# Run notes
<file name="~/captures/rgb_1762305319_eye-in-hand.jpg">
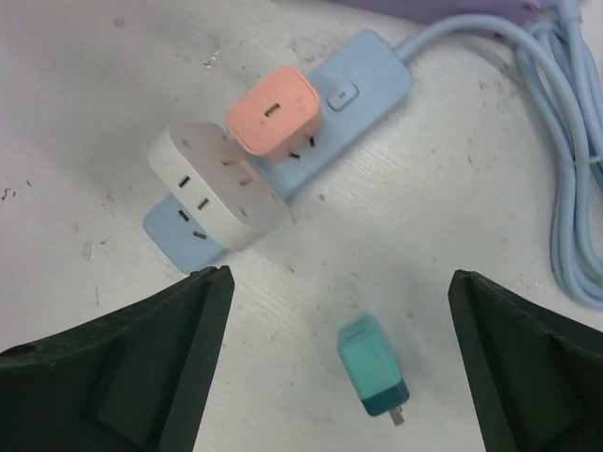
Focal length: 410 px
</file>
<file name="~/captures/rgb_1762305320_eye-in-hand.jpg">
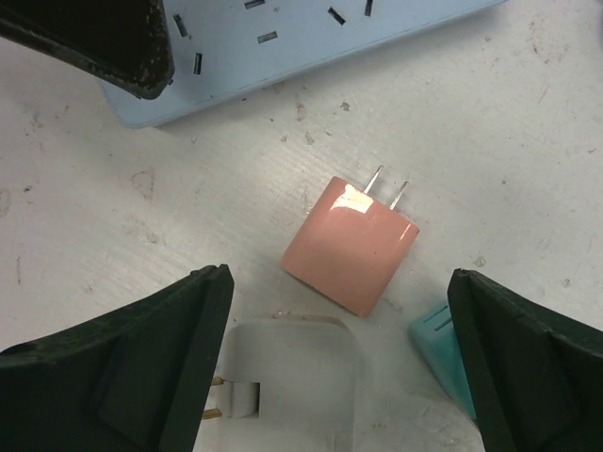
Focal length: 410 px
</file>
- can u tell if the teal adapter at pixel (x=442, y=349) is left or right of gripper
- Right.
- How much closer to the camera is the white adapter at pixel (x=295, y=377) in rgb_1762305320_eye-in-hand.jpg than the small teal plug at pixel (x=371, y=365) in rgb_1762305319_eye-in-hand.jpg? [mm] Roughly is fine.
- 45 mm.
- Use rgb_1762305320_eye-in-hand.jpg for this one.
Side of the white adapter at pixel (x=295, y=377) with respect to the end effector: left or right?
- Left.
